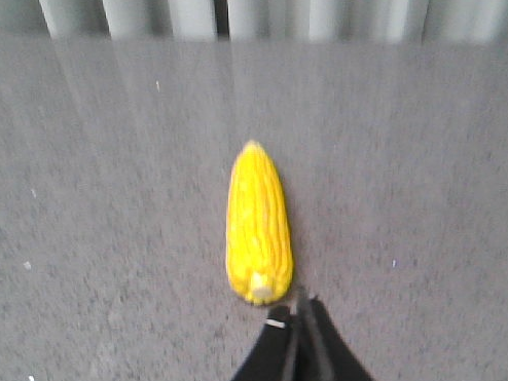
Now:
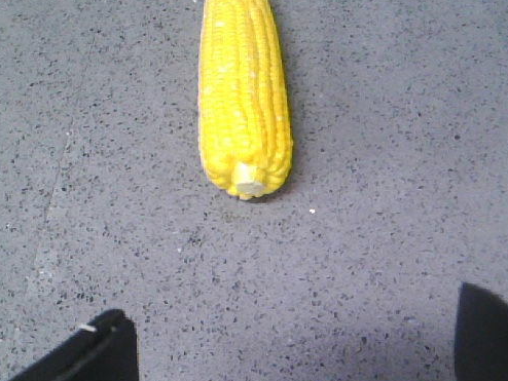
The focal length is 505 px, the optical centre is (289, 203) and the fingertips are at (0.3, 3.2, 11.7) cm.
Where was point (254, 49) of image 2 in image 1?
[266, 202]
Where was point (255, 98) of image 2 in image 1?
[267, 233]
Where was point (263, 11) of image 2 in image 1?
[273, 179]
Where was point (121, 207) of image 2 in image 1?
[164, 312]
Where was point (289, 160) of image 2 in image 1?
[290, 274]
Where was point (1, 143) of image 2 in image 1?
[77, 267]
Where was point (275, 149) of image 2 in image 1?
[280, 265]
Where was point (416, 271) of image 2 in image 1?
[388, 357]
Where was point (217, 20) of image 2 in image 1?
[241, 183]
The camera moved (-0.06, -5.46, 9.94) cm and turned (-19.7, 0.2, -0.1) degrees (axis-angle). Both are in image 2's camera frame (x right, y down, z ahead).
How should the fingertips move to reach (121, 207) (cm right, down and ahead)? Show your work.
Same point in image 1: (164, 312)
Lens distortion: small
With the camera's turn undone = (164, 312) rotated by (19.7, -0.2, 0.1) degrees = (164, 136)
Parallax in y = 136 - 207 = -71 px
Pixels from centre = 136 - 203 = -67 px
Depth = (focal length × move down - pixels from centre × move ahead) / parallax = (505 × (-5.46) - (-67) × 9.94) / (-71) = (-2757.3 - (-665.98)) / (-71) = -2091.32 / (-71) = 29.5 cm
Right of the camera = (x - centre x) × depth / focal length = (121 - 289) × 29.5 / 505 = -9.8 cm
Down from the camera = (y - centre y) × depth / focal length = (207 - 203) × 29.5 / 505 = 0.2 cm
Offset = (right, down, depth) - fingertips = (-9.8, 0.2, 29.5) - (0.3, 3.2, 11.7) = (-10.1, -3.0, 17.8) cm
Between the fingers? no
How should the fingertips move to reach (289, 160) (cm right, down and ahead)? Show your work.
Same point in image 1: (290, 274)
Lens distortion: small
With the camera's turn undone = (290, 274) rotated by (19.7, -0.2, 0.1) degrees = (288, 98)
Parallax in y = 98 - 160 = -62 px
Pixels from centre = 98 - 203 = -105 px
Depth = (focal length × move down - pixels from centre × move ahead) / parallax = (505 × (-5.46) - (-105) × 9.94) / (-62) = (-2757.3 - (-1043.7)) / (-62) = -1713.6 / (-62) = 27.6 cm
Right of the camera = (x - centre x) × depth / focal length = (289 - 289) × 27.6 / 505 = 0.0 cm
Down from the camera = (y - centre y) × depth / focal length = (160 - 203) × 27.6 / 505 = -2.4 cm
Offset = (right, down, depth) - fingertips = (0.0, -2.4, 27.6) - (0.3, 3.2, 11.7) = (-0.3, -5.6, 15.9) cm
Between the fingers? no
